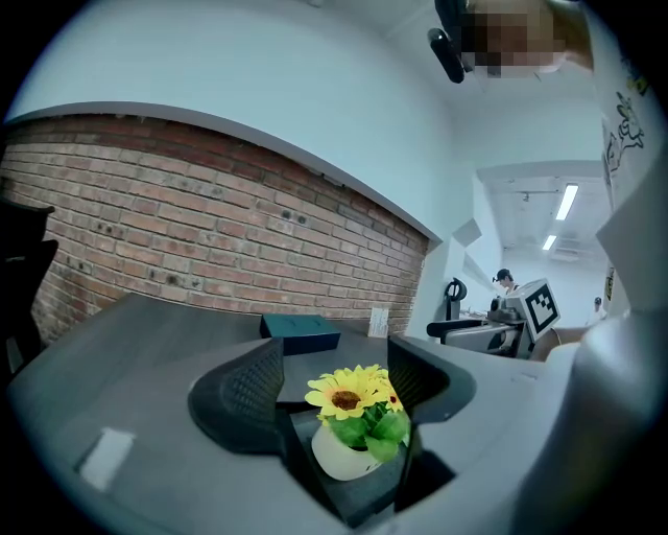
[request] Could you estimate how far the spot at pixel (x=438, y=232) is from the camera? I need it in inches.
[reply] 40.2 in from the camera.
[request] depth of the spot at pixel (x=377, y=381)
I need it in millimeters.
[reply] Looks like 173 mm.
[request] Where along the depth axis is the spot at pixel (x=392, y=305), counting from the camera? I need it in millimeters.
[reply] Around 1049 mm.
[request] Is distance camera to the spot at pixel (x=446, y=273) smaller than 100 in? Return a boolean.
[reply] True
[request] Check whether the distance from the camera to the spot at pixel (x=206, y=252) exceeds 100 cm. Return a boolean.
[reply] False
